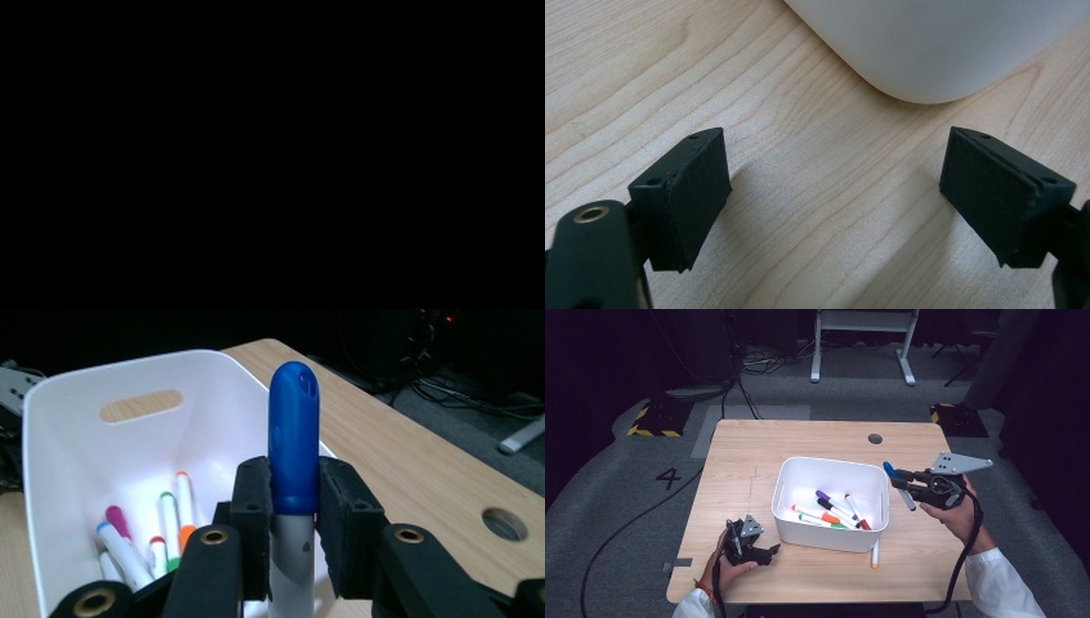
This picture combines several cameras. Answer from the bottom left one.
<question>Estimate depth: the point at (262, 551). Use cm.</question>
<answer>Maybe 7.4 centimeters.</answer>
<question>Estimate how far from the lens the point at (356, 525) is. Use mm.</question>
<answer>74 millimeters, roughly.</answer>
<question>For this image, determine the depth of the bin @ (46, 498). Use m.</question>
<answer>The depth is 0.210 meters.</answer>
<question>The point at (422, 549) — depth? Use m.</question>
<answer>Looks like 0.064 meters.</answer>
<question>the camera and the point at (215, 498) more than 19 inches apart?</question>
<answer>no</answer>
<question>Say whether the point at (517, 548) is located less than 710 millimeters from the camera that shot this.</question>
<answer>yes</answer>
